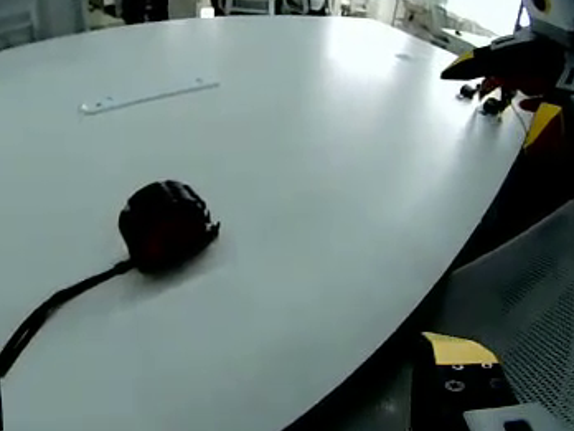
> Estimate the distance from the camera to pixel (301, 7). Spell it out.
three hundred thirty centimetres
> Estimate the distance from the camera to pixel (71, 278). Spell it out.
thirty centimetres
> Estimate the distance from the camera to pixel (142, 66). Spell it out.
seventy centimetres
